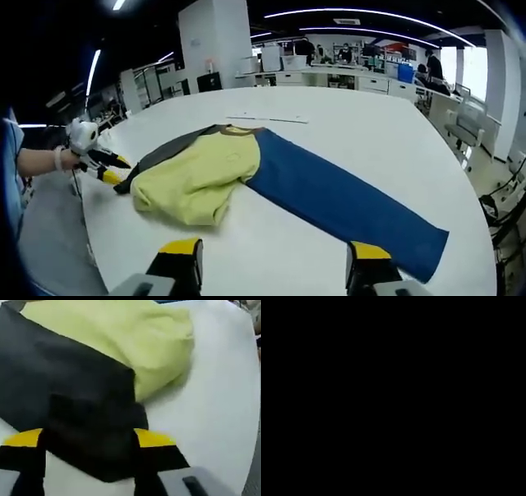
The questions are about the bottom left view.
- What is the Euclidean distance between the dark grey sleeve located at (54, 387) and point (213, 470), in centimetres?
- The Euclidean distance from the dark grey sleeve located at (54, 387) to point (213, 470) measures 18.2 centimetres.
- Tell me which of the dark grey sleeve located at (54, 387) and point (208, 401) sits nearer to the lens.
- Looking at the dark grey sleeve located at (54, 387) and point (208, 401), what sits nearer the lens is the dark grey sleeve located at (54, 387).
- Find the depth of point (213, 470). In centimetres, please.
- In this image, the depth of point (213, 470) is roughly 15.6 centimetres.
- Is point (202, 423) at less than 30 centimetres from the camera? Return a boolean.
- True
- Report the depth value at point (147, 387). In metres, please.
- Relative to the camera, point (147, 387) sits at a depth of 0.171 metres.
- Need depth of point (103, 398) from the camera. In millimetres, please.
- Point (103, 398) appears at a camera distance of 153 millimetres.
